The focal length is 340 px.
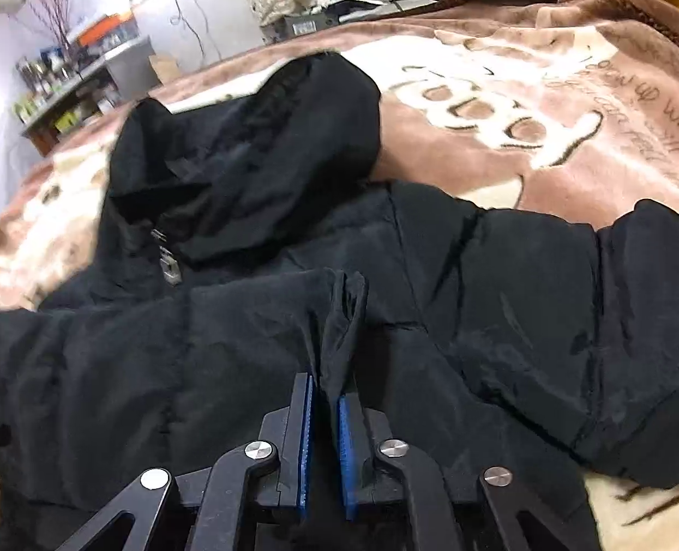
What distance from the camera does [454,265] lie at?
0.190m

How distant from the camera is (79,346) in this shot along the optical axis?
6.65 inches

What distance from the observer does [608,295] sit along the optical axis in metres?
0.142

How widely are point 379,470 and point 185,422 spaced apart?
0.367 feet

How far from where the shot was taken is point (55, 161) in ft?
2.140

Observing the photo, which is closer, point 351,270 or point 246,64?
point 351,270

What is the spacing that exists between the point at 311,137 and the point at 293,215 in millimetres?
54

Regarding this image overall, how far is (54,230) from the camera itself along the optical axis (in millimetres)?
436

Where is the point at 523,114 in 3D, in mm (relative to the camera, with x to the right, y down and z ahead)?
(212, -187, 312)

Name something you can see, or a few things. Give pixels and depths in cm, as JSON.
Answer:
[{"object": "jacket", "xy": [268, 327], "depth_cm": 16.1}]

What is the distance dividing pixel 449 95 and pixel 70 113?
1799mm

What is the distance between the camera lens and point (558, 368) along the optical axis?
0.427 feet

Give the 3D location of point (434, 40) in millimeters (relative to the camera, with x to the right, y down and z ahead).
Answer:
(199, -483, 544)

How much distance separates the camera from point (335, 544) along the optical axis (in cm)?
10.7

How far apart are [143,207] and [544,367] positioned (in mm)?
283

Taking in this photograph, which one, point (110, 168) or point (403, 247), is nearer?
point (403, 247)

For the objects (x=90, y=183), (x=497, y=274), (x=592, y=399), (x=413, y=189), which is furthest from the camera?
(x=90, y=183)

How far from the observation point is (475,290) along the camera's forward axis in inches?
6.89
